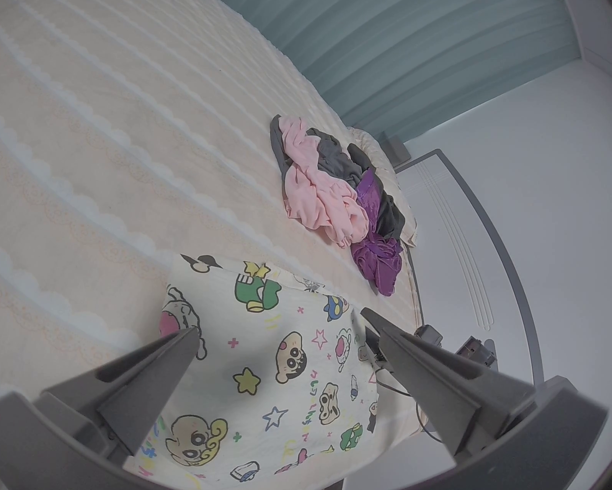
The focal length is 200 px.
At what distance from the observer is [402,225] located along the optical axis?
57.5cm

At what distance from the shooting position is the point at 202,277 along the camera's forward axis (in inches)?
5.74

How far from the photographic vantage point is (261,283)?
186 mm

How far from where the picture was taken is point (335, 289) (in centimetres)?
34.9

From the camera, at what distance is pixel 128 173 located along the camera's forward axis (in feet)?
0.444

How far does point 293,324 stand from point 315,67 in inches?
57.88

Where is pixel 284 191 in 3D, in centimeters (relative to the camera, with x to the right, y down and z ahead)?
(-3.5, -9.1, 32.7)

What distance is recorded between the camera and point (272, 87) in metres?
0.468

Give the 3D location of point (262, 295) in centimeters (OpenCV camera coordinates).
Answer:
(-4.0, 4.7, 17.9)

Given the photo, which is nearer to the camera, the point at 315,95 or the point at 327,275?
the point at 327,275

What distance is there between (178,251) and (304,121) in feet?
1.203

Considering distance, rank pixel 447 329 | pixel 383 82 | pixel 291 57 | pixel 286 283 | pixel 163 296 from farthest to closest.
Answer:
pixel 383 82, pixel 291 57, pixel 447 329, pixel 286 283, pixel 163 296

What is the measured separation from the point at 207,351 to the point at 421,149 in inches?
66.89

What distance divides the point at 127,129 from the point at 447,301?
1.046m

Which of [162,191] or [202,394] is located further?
[162,191]

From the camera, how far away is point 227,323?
143mm

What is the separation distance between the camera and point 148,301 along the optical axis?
12.7 centimetres

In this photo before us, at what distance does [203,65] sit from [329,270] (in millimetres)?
463

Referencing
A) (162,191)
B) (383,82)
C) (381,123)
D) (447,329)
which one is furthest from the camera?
(381,123)

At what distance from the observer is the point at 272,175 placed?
1.027 feet

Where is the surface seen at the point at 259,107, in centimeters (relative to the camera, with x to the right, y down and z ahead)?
(-9.5, -29.4, 36.2)

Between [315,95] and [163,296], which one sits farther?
[315,95]

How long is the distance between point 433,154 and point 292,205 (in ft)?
4.515
